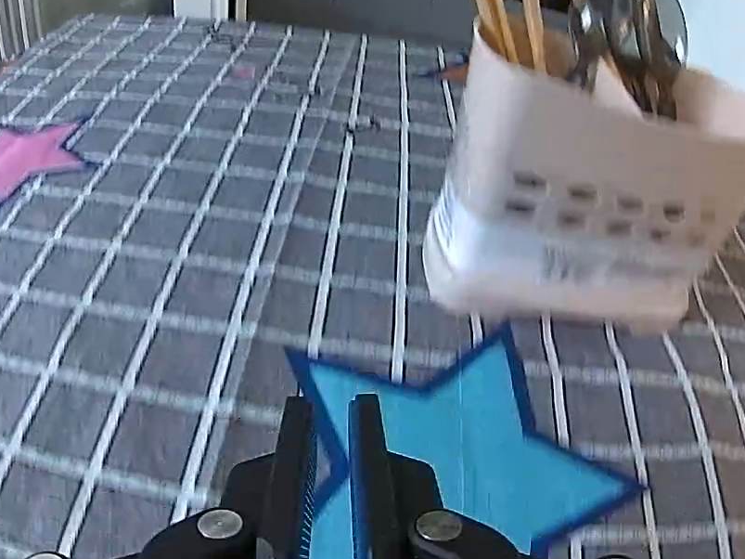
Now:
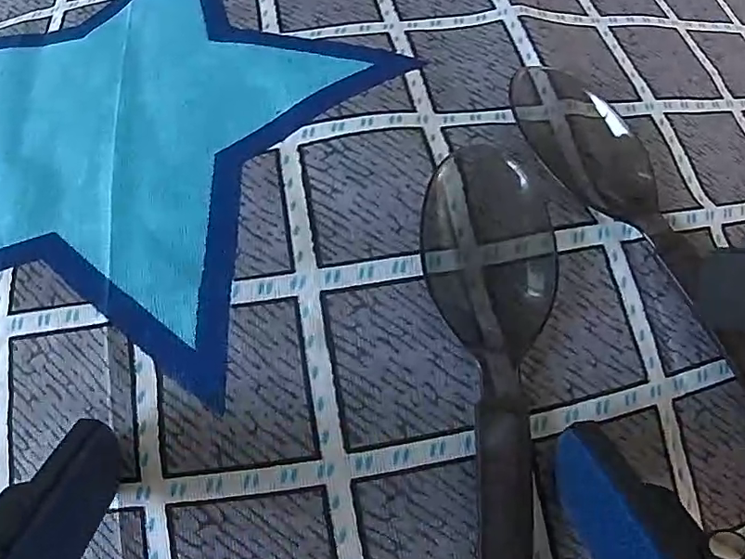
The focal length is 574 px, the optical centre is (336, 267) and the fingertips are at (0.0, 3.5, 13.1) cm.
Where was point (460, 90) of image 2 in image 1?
[671, 508]
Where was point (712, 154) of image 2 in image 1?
out of view
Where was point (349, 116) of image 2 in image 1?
[610, 526]
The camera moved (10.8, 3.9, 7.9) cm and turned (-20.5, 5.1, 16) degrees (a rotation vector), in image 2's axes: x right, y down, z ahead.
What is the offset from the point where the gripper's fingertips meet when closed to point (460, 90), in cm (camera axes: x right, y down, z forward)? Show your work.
Match in image 1: (671, 508)
Lens distortion: too large to triangulate
Depth ≈ 16.2 cm
Right of the camera ≈ 3.7 cm
Down from the camera ≈ -5.2 cm
From the fingertips = (right, down, depth) - fingertips = (3.7, -5.2, 16.2) - (0.0, 3.5, 13.1) = (3.7, -8.7, 3.1) cm
Would closing now pinch that exact spot? no
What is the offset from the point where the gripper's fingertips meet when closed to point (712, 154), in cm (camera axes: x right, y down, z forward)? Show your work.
Match in image 1: out of view, so can't triangulate
Depth ≈ 15.2 cm
Right of the camera ≈ 12.0 cm
Down from the camera ≈ -3.6 cm
From the fingertips = (right, down, depth) - fingertips = (12.0, -3.6, 15.2) - (0.0, 3.5, 13.1) = (12.0, -7.1, 2.1) cm
Would closing now pinch that exact spot? no
